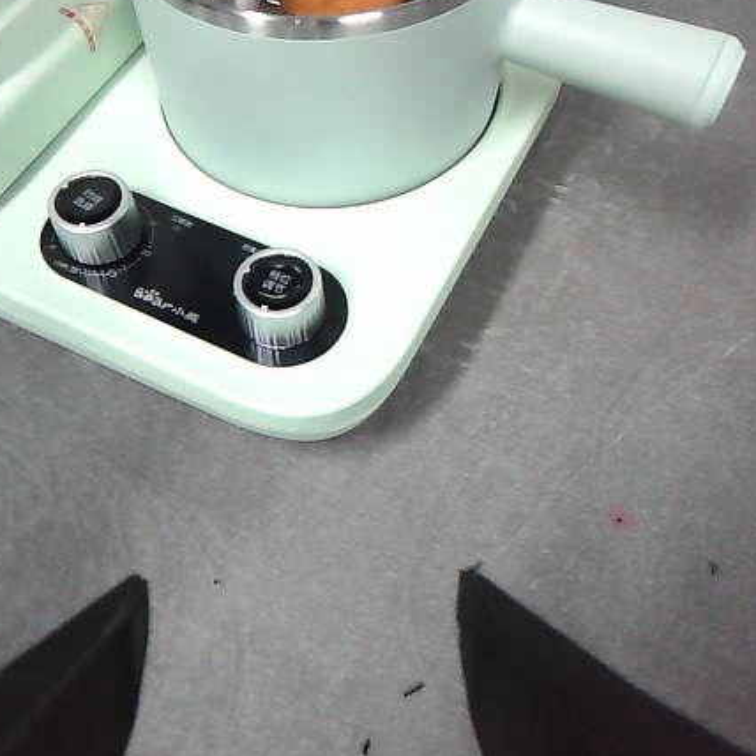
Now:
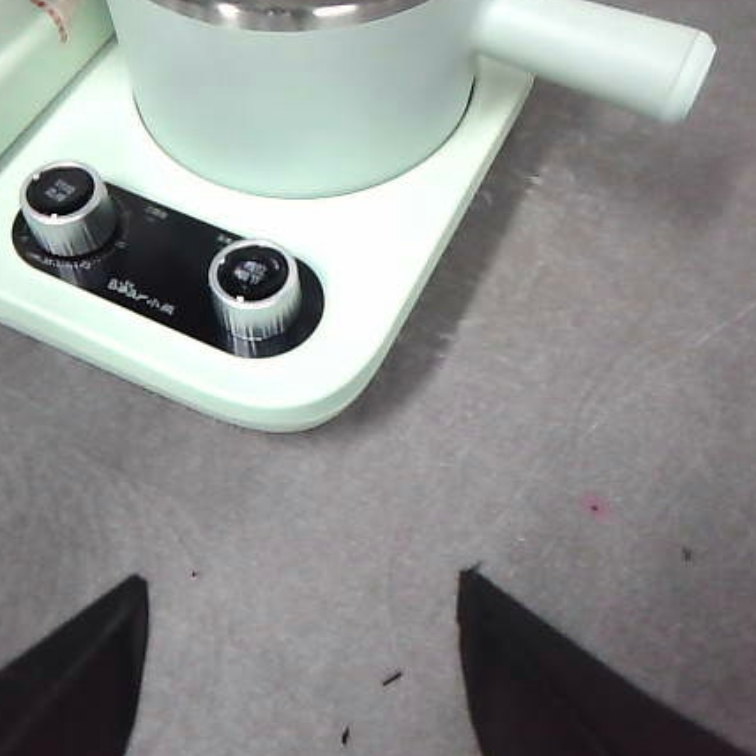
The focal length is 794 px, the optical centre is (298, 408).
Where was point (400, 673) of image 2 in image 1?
[421, 685]
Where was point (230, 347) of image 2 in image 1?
[254, 355]
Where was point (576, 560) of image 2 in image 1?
[601, 573]
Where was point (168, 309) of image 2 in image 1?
[193, 318]
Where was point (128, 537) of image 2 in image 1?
[150, 544]
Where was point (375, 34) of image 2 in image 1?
[401, 42]
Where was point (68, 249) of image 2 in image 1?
[94, 258]
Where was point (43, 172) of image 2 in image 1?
[71, 181]
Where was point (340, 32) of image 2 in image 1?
[366, 40]
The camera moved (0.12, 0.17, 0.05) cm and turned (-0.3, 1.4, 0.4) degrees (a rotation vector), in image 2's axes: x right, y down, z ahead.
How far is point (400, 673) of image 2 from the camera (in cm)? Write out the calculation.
In image 1: (421, 685)
Lens distortion: small
With the camera's turn undone = (421, 685) rotated by (0.3, -1.4, -0.4) degrees = (403, 679)
Disparity in y = 679 − 673 = 6 px, too small to triangulate
Estimated depth ≈ 29.4 cm
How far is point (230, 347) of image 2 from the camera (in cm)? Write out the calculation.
In image 1: (254, 355)
Lens distortion: small
With the camera's turn undone = (254, 355) rotated by (0.3, -1.4, -0.4) degrees = (234, 351)
Disparity in x = 234 − 230 = 4 px, too small to triangulate
Estimated depth ≈ 29.7 cm
